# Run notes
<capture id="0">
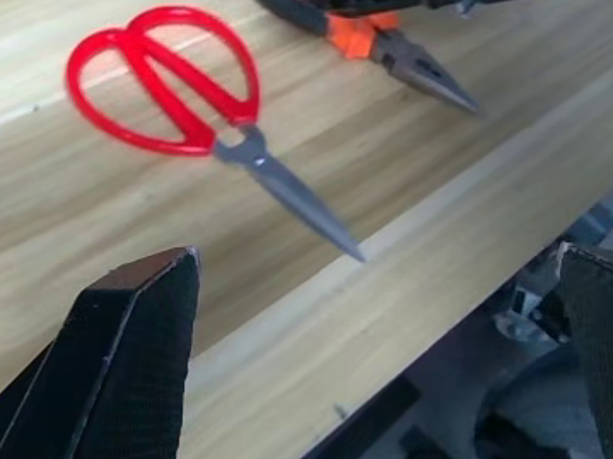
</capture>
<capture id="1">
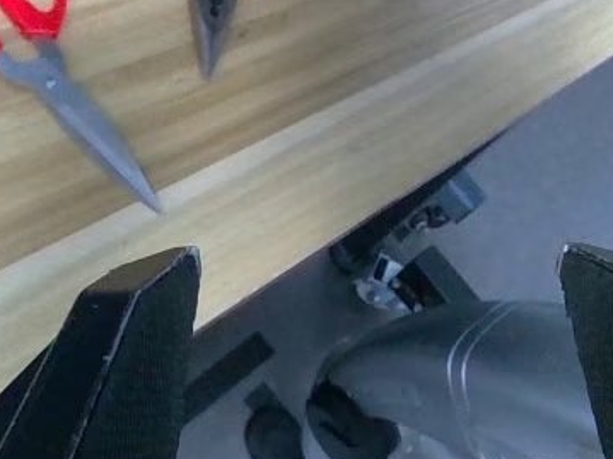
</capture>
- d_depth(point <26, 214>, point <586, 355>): 151 mm
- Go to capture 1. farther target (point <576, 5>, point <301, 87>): Point <576, 5>
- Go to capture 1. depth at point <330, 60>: 336 mm
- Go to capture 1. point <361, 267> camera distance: 1094 mm
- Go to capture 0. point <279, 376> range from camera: 274 mm
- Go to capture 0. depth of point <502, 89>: 376 mm
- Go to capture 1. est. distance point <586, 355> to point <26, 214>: 212 mm
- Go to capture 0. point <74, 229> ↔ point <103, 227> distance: 12 mm
